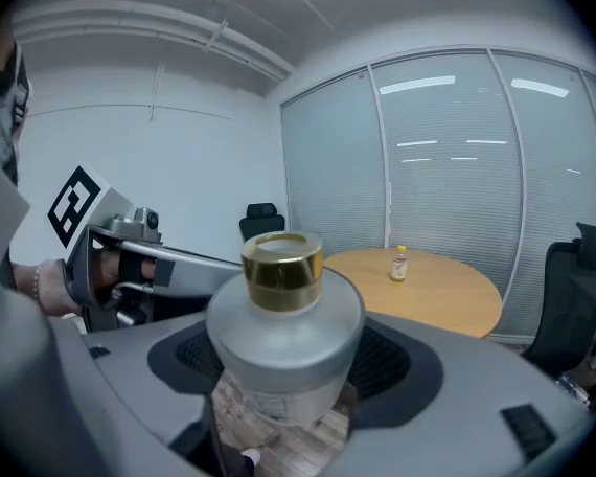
Operator: Looking at this photo, what's the depth of pixel (x=244, y=145) (feet)?
Robot: 5.1 ft.
Operator: Could you check which is nearer to the camera, pixel (x=261, y=89) or pixel (x=335, y=123)?
Robot: Pixel (x=335, y=123).
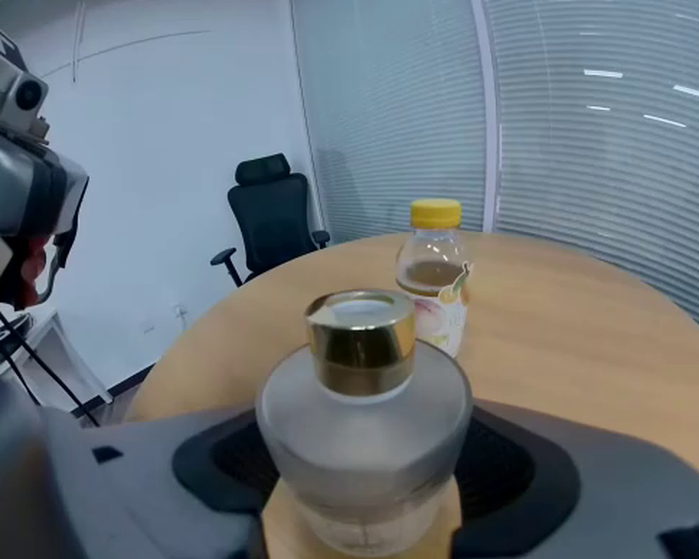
Operator: Looking at this photo, what's the depth of pixel (x=457, y=183) (feet)?
Robot: 2.2 ft.
Operator: Could you check which is nearer to the camera, pixel (x=239, y=375) or the container near (x=363, y=450)?
Robot: The container near (x=363, y=450).
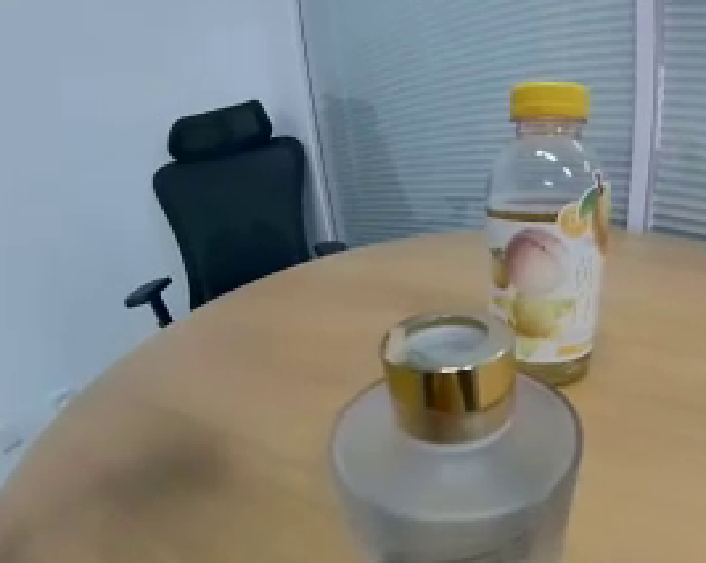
Operator: Looking at this photo, what's the depth of pixel (x=321, y=461) (feet)?
Robot: 0.6 ft.
Operator: Could you check which is nearer to the camera, pixel (x=635, y=151) or pixel (x=440, y=220)?
Robot: Pixel (x=635, y=151).
